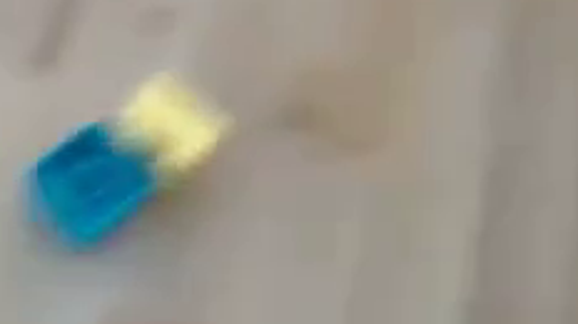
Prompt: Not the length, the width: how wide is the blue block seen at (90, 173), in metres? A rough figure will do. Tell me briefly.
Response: My estimate is 0.04 meters.

